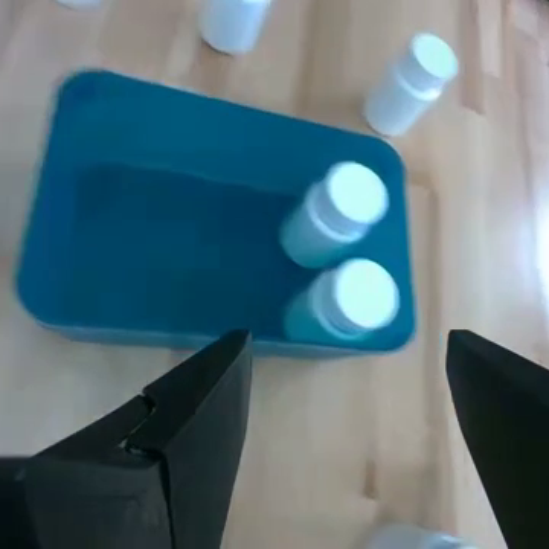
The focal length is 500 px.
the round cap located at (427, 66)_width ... 3.7 cm
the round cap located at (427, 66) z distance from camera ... 32.8 cm
